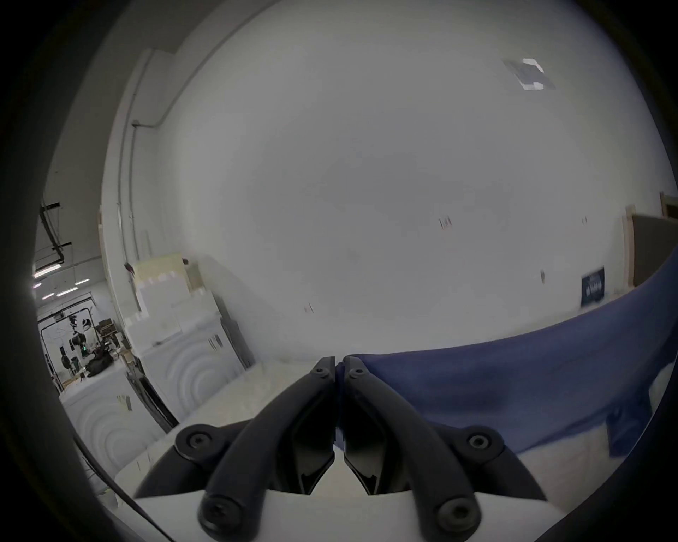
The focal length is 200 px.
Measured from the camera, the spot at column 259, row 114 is 0.759 m away.
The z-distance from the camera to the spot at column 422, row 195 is 0.599 m.
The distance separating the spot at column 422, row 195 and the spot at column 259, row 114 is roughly 0.888 m.
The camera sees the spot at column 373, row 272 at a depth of 0.736 m.
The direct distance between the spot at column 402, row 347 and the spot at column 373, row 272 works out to 0.336 m.
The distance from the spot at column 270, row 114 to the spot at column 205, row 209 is 0.728 m.
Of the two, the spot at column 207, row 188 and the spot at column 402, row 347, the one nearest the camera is the spot at column 402, row 347.
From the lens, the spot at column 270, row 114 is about 0.735 m away.
